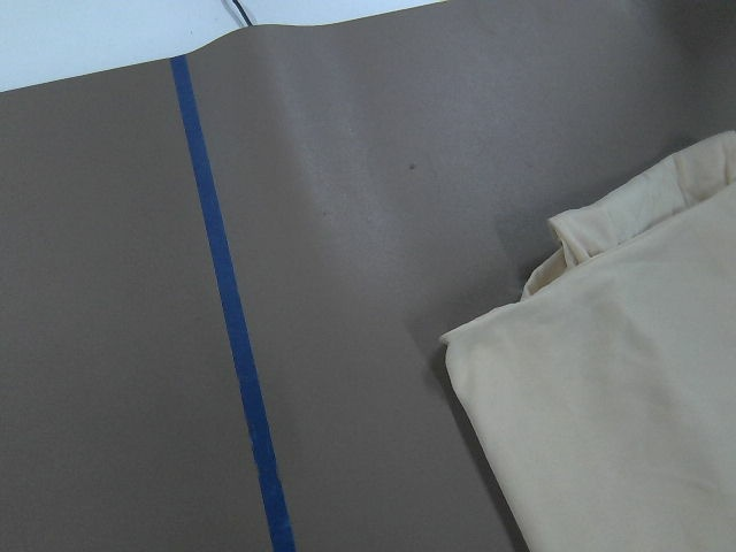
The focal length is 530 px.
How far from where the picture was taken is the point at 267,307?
29.1 centimetres

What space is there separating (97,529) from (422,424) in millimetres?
164

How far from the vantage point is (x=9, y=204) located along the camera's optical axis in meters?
0.31

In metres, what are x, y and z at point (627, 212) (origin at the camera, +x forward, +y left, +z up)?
(0.308, -0.149, 0.039)

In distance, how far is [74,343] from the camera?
0.923 feet

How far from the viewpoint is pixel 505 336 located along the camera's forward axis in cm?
29.0

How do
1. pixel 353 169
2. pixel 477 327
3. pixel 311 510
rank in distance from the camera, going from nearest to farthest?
pixel 311 510, pixel 477 327, pixel 353 169

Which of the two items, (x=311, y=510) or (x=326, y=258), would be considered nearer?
(x=311, y=510)

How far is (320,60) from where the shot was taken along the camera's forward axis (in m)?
0.34

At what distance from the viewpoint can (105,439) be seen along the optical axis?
266mm

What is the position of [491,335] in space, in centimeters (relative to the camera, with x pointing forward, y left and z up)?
(29.0, -6.7, -3.0)

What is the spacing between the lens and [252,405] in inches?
10.80

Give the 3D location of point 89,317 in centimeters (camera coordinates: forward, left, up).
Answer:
(28.6, 14.9, -2.1)

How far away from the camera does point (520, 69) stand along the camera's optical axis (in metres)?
0.35

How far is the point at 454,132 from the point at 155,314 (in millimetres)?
205

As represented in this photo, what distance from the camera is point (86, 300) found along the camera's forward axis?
0.29 metres

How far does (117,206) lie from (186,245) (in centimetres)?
4.8

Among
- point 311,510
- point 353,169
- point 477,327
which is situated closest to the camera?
point 311,510

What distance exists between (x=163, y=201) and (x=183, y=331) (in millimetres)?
79

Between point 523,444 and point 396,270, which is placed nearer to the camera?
point 523,444

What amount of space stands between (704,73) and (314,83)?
10.11 inches

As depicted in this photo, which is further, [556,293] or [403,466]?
[556,293]

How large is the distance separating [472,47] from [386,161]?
0.10 metres
